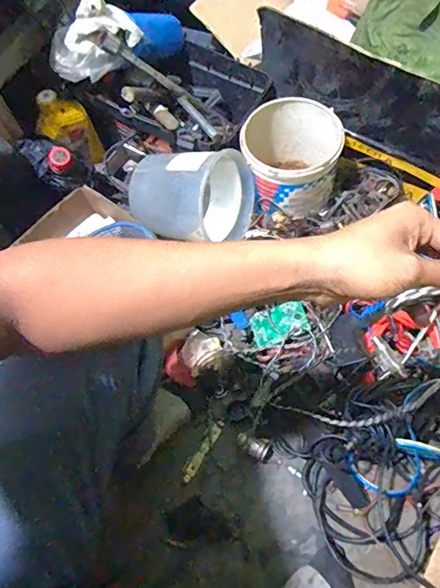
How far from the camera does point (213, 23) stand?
880 mm

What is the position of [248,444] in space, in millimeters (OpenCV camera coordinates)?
(48, 255, 753)

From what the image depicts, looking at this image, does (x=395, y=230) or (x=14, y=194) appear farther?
(x=14, y=194)

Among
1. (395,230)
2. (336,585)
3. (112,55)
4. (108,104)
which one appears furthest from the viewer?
(108,104)

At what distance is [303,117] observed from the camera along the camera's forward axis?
2.928 feet

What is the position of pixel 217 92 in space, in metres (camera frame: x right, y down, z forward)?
(-0.006, -0.417, 0.922)

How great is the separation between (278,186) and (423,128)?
0.260m

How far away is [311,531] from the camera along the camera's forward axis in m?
0.731

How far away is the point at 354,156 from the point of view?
875 millimetres

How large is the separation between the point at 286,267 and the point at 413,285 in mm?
91

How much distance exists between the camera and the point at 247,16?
0.900m

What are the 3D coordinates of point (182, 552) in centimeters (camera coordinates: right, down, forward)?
(-6.2, 42.3, 72.9)

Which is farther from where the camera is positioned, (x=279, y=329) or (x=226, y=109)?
(x=226, y=109)

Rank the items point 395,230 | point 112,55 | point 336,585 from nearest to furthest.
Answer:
1. point 395,230
2. point 336,585
3. point 112,55

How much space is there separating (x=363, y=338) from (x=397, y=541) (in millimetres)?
328

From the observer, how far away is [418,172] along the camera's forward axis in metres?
0.829

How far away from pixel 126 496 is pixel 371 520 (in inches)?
15.96

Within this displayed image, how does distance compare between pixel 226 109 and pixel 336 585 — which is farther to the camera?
pixel 226 109

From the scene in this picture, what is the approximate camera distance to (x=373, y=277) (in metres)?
0.316

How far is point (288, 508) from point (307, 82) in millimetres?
750

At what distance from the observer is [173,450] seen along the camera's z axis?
0.780 metres

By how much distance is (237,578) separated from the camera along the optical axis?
0.716 meters

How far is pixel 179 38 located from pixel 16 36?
31.3 cm
